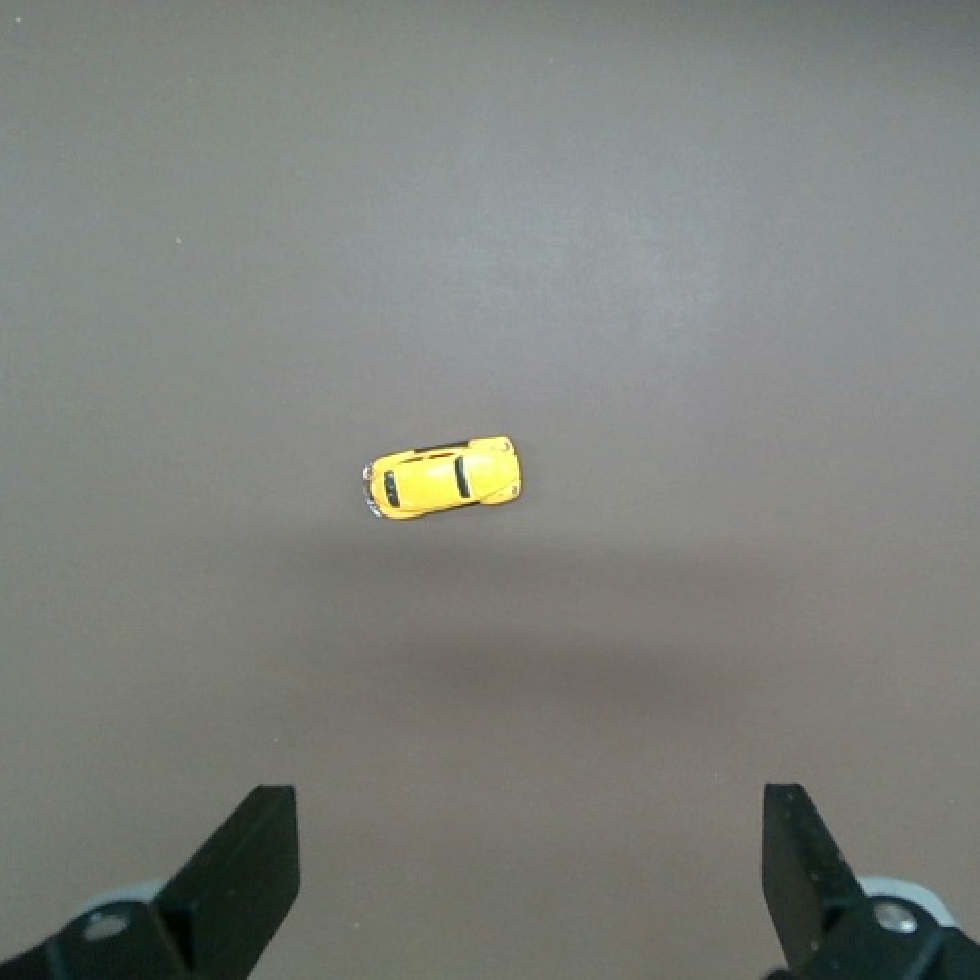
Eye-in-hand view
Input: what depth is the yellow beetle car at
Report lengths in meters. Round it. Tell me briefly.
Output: About 0.54 m.
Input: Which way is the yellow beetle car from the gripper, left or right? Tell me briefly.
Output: Left, as far as I can tell.
